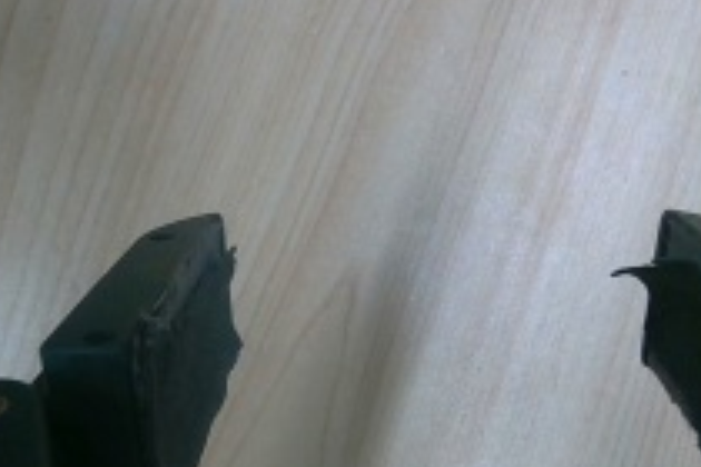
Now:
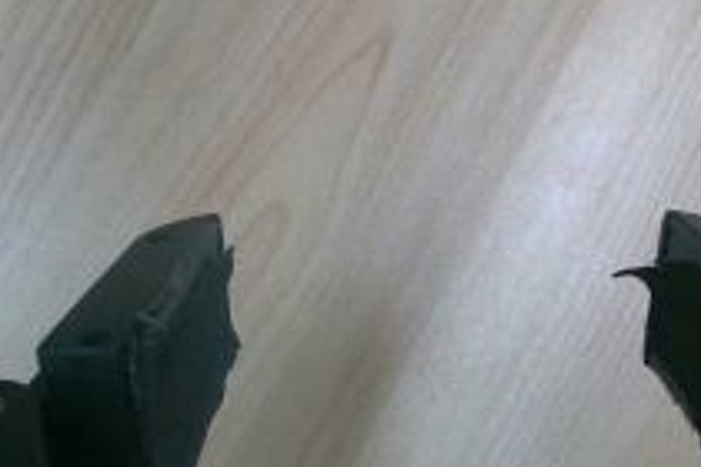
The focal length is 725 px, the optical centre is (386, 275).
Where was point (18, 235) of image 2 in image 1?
out of view
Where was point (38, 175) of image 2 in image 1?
out of view
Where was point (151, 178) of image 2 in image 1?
out of view
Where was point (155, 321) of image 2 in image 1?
on the gripper
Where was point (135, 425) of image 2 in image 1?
on the gripper
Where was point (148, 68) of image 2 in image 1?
hidden
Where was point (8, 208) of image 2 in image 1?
out of view
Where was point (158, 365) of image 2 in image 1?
on the gripper
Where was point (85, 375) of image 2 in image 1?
on the gripper
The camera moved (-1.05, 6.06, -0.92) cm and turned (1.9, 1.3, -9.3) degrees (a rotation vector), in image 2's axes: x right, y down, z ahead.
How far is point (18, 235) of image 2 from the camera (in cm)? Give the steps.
In image 1: out of view, so can't triangulate
Depth: about 15.6 cm
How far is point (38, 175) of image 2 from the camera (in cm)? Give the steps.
In image 1: out of view, so can't triangulate
Depth: about 15.7 cm
